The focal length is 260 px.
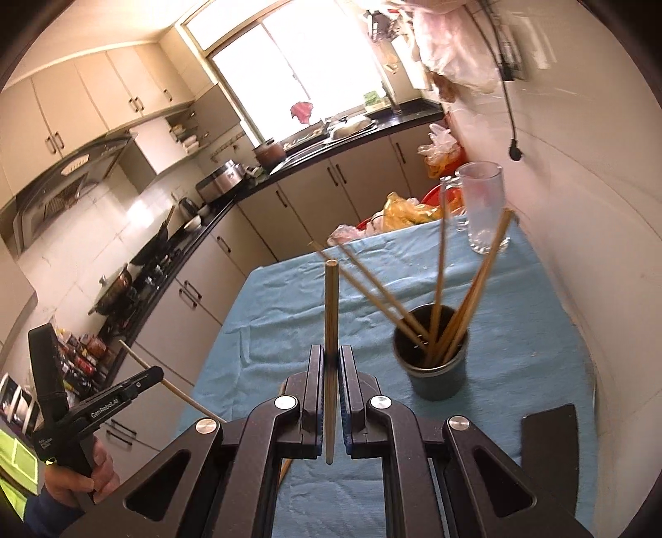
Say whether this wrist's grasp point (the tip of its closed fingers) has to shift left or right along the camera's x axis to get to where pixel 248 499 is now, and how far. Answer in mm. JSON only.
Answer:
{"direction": "left", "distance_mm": 18}

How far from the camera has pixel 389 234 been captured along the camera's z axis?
0.562 m

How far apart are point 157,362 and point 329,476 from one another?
100.2 cm

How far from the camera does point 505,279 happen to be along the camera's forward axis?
33.2 cm

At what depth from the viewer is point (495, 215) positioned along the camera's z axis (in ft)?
1.097

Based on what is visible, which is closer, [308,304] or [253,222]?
[308,304]

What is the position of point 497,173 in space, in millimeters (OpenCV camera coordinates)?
(273, -181, 307)

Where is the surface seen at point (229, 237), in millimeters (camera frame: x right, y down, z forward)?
(-610, -308, 1498)

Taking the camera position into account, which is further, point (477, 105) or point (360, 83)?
point (360, 83)

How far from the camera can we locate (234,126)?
166.6 cm

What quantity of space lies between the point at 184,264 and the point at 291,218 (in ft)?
2.521

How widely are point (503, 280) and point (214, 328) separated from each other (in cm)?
130.4

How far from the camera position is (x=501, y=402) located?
0.736 feet

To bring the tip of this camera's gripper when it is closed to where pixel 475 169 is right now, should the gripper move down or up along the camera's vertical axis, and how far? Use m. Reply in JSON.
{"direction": "up", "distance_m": 0.236}

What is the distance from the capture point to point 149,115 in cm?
110.3

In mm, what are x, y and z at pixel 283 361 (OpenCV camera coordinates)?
(-75, 134, 434)

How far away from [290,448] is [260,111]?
2220 millimetres

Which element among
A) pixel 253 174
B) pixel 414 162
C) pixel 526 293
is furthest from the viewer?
pixel 253 174

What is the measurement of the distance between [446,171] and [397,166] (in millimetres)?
331

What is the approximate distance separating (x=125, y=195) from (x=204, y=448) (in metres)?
1.966

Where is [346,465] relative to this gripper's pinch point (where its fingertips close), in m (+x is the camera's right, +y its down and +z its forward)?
(0.024, 0.186, 0.130)

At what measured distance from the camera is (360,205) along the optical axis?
148.5cm

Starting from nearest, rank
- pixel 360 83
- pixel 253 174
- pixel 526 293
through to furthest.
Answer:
pixel 526 293 → pixel 360 83 → pixel 253 174

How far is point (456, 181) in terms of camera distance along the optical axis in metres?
0.351

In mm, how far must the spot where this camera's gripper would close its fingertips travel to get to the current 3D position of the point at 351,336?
286

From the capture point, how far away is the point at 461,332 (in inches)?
8.56

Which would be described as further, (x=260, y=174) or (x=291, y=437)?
(x=260, y=174)
